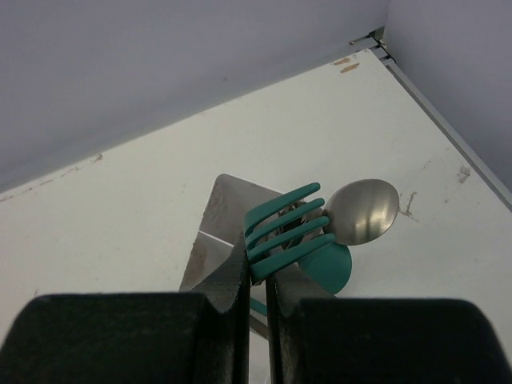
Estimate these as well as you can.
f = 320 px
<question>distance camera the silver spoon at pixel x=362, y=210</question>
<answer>194mm</answer>
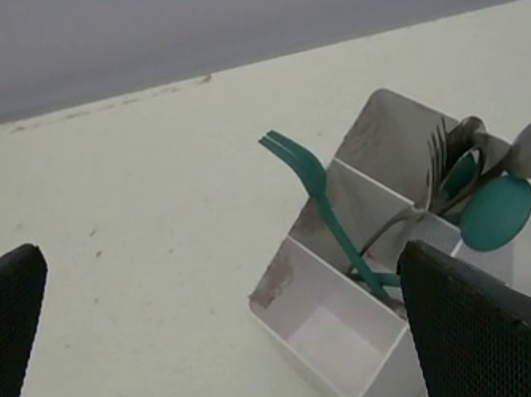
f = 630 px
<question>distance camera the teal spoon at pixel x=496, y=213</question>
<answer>290mm</answer>
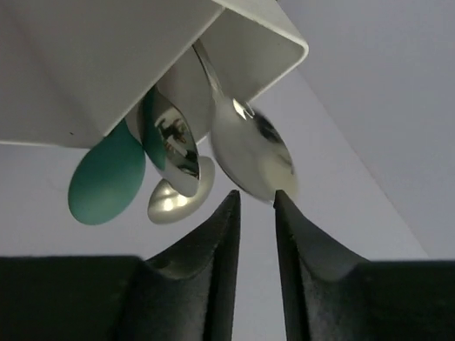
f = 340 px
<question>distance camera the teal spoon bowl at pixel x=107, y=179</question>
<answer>153mm</answer>
